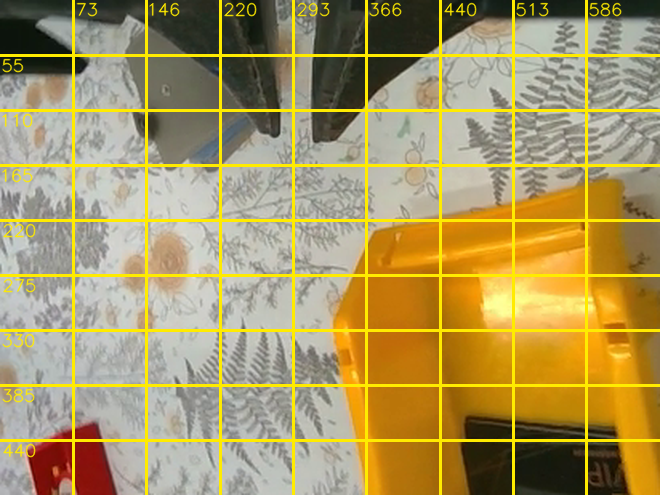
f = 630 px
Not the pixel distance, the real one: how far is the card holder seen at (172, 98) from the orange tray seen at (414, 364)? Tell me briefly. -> It comes to 24.2cm.
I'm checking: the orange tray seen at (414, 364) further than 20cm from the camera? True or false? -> True
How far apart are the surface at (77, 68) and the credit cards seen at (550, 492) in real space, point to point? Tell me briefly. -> The distance is about 32.8cm.
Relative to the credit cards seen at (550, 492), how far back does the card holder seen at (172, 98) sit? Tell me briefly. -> The card holder seen at (172, 98) is farther by 11.0cm.
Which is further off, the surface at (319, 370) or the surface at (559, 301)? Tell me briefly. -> That would be the surface at (319, 370).
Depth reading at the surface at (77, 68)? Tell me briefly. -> The surface at (77, 68) sits about 33.6cm away.
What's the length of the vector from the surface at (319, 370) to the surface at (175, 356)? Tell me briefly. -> Around 13.4cm, point to point.
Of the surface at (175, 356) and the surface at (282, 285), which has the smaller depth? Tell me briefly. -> The surface at (282, 285) is closer to the camera.
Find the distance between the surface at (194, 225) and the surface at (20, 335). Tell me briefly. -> Estimated: 27.6cm.
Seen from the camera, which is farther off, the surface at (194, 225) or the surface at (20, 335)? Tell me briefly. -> It would be the surface at (20, 335).
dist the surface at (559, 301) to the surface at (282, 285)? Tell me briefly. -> It's about 17.2cm.
